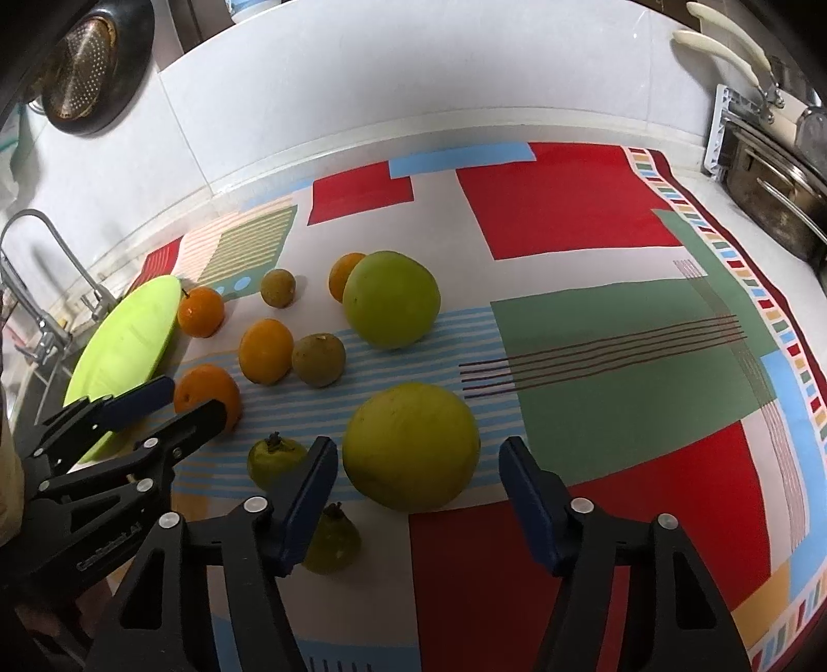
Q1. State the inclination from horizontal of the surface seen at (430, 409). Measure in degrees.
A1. 20

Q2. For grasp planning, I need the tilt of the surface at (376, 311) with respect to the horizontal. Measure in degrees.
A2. 57

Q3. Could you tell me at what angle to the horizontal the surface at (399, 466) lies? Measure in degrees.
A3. 35

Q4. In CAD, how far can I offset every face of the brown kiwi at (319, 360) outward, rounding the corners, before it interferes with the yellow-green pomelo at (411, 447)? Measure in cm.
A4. 4.8

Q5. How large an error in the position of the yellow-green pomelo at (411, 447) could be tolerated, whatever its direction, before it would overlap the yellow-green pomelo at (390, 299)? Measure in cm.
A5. 4.1

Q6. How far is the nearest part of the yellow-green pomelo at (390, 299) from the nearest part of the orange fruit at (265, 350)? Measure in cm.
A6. 3.6

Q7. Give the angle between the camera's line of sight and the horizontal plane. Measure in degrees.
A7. 51

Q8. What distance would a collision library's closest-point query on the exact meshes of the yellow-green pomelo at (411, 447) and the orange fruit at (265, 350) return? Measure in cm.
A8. 7.1

